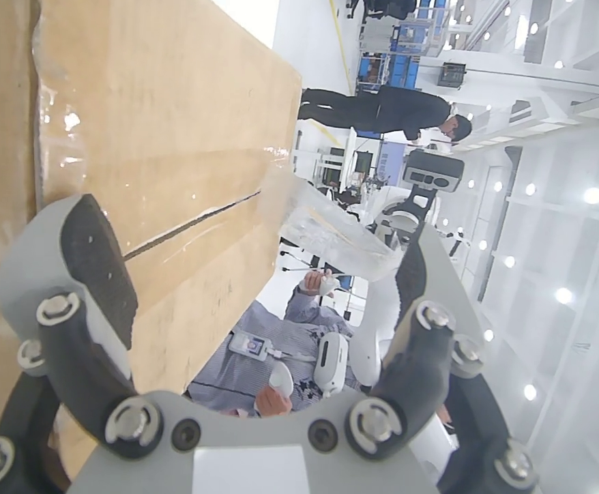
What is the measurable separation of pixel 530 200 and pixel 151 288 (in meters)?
7.86

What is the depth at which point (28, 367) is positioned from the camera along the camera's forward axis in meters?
0.07

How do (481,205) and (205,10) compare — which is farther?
(481,205)

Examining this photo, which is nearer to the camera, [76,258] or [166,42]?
[76,258]

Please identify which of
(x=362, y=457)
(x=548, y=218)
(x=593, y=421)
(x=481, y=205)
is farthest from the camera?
(x=481, y=205)

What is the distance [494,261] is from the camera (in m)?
7.19

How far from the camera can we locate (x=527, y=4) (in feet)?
18.34

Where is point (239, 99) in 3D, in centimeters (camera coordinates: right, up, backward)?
(-3.8, 9.5, -19.8)

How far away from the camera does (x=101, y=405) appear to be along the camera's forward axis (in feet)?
0.21

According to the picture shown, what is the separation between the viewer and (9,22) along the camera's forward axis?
7.0 centimetres

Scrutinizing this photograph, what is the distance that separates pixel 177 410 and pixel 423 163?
412 millimetres

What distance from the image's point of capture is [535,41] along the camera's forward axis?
5.82m

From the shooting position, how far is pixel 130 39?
0.10m

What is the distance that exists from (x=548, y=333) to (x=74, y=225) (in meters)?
7.53

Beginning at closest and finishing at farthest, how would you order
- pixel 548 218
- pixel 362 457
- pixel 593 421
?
pixel 362 457, pixel 593 421, pixel 548 218

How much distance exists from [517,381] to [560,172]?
3.82m

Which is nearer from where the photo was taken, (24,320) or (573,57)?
(24,320)

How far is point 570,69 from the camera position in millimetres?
5244

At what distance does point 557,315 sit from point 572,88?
3.80 meters

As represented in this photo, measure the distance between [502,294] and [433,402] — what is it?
7913mm

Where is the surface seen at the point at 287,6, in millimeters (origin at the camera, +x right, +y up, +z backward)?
(-83, 2000, -2494)

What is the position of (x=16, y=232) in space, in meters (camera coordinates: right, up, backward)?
(-0.086, 0.004, -0.089)

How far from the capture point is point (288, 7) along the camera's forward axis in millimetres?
2531
